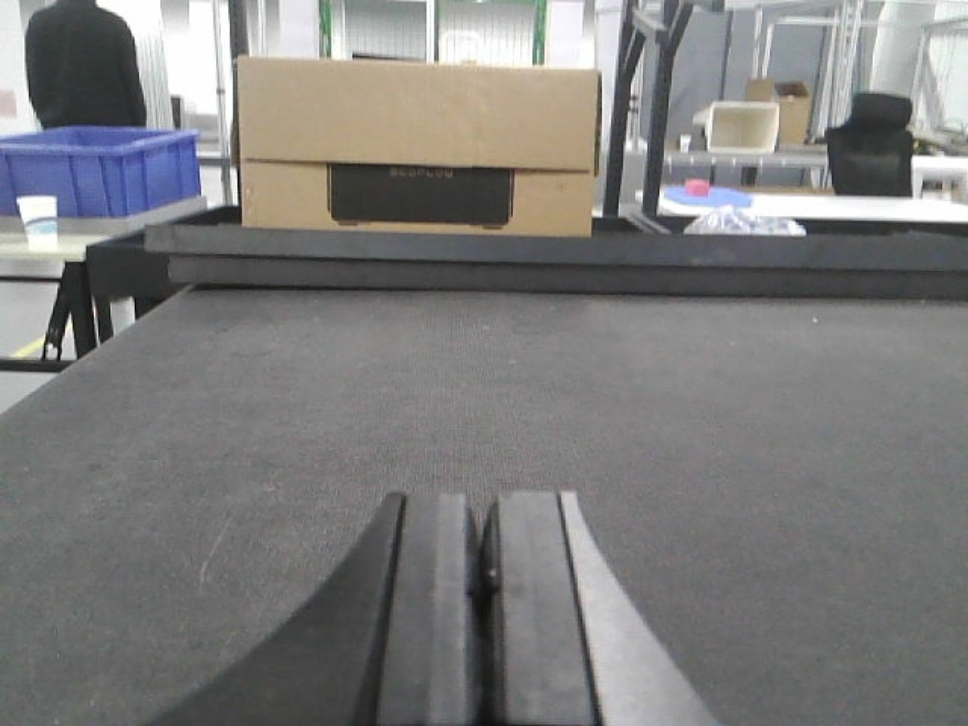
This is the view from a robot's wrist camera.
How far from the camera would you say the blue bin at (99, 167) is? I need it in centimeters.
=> 147.2 centimeters
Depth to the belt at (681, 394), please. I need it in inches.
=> 25.7 inches
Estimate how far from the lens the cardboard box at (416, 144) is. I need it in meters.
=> 0.951 meters
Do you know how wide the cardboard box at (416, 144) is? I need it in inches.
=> 8.1 inches
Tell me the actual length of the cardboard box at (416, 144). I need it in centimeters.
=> 45.8 centimeters
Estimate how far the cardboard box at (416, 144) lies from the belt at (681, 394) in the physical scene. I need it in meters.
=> 0.486 meters
